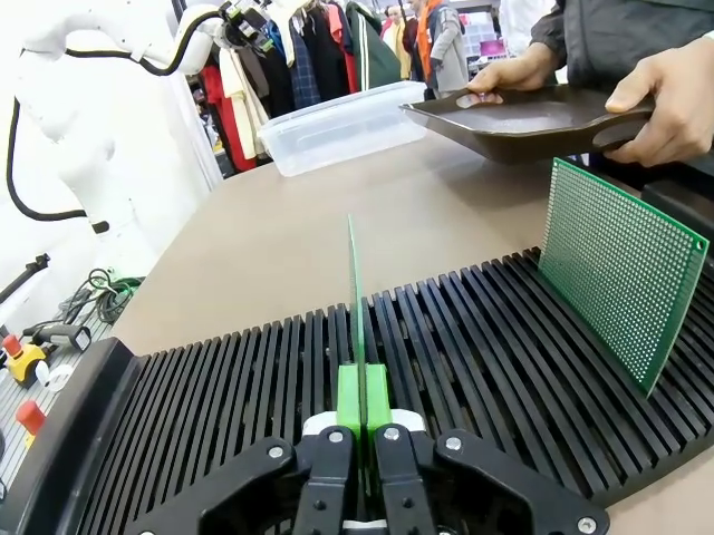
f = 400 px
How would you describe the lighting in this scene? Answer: Bright, with a washed-out white wall
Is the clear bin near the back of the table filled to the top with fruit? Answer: No, there is no fruit to be seen in the clear bin.
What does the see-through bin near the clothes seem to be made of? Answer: Clear plastic
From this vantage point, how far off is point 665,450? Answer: About 11.4 cm.
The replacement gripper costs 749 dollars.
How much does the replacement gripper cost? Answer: The replacement gripper costs 749 dollars.
